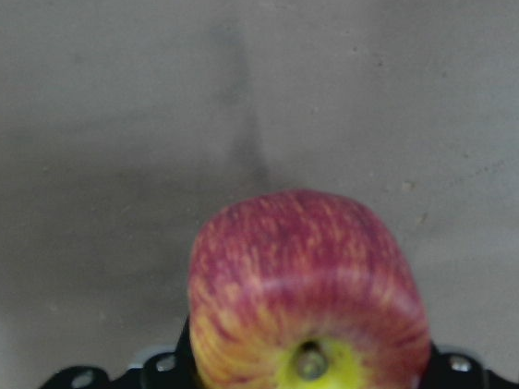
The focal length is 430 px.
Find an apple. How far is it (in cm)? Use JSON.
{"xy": [307, 314], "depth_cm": 9.4}
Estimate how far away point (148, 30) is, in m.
0.128
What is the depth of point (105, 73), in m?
0.131
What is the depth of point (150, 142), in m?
0.138
